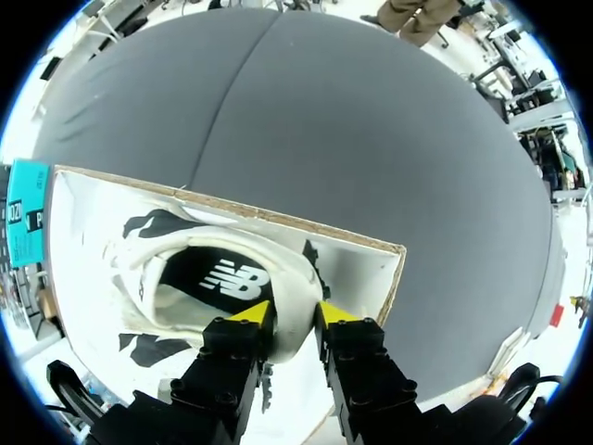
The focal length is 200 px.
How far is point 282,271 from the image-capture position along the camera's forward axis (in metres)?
0.103

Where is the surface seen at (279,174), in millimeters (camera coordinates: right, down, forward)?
(-16, -54, 195)

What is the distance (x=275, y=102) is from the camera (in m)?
0.191

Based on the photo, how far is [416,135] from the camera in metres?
0.199

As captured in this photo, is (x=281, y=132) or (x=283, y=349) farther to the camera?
(x=281, y=132)

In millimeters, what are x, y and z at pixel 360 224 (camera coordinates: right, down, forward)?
(69, -3, 200)

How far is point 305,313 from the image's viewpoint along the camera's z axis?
106 mm

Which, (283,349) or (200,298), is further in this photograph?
(200,298)

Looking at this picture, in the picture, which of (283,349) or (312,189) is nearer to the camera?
(283,349)

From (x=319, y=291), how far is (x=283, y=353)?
4.4 centimetres

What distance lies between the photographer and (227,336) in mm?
72

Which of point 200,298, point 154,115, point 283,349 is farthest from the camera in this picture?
point 154,115

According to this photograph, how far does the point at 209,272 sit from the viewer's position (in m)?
0.154

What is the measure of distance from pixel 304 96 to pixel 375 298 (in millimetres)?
217

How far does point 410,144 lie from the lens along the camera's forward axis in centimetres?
19.9

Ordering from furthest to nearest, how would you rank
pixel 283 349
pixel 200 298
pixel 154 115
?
pixel 154 115 → pixel 200 298 → pixel 283 349

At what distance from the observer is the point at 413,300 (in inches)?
8.16

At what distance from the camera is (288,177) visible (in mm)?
195

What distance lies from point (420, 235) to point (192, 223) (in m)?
0.235

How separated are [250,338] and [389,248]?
83 mm

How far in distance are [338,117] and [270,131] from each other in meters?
0.080

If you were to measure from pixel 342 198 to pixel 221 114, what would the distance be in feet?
0.553

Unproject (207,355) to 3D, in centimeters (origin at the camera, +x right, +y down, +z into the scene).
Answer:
(-3.8, 5.5, 6.5)
